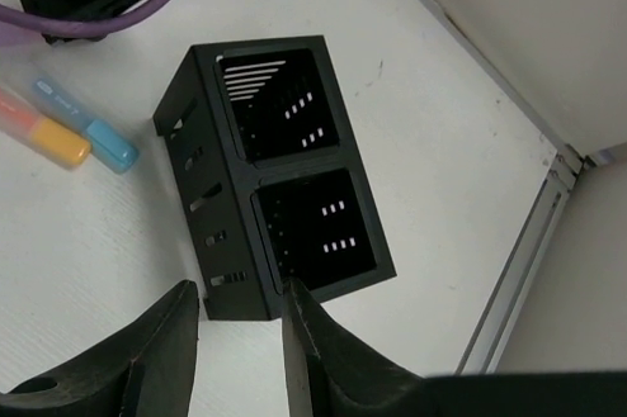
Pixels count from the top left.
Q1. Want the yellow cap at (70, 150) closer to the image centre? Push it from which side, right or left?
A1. left

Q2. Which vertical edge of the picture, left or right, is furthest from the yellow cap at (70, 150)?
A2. right

